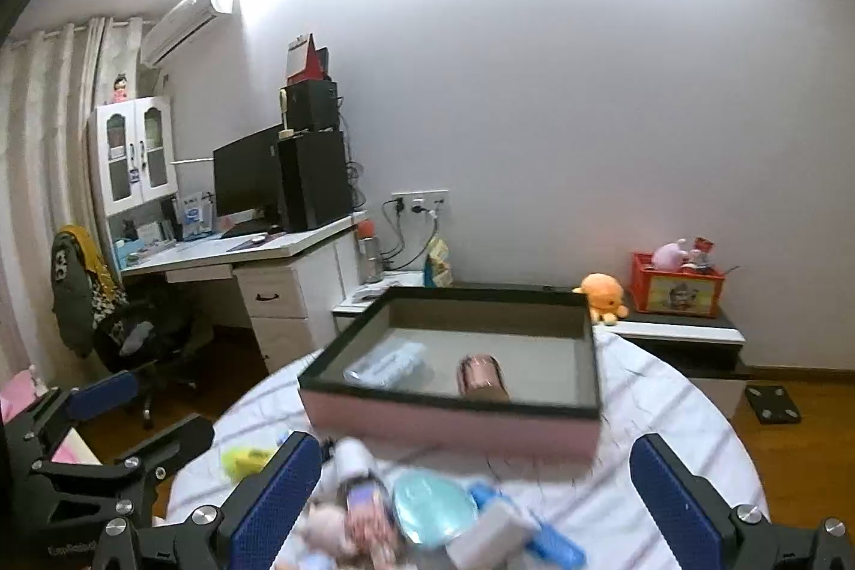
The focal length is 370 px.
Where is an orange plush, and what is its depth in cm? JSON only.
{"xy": [601, 290], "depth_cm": 113.6}
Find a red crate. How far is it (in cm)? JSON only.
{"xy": [658, 290], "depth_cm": 115.8}
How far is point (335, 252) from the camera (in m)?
1.300
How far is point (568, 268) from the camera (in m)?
1.425
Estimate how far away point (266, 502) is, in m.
0.072
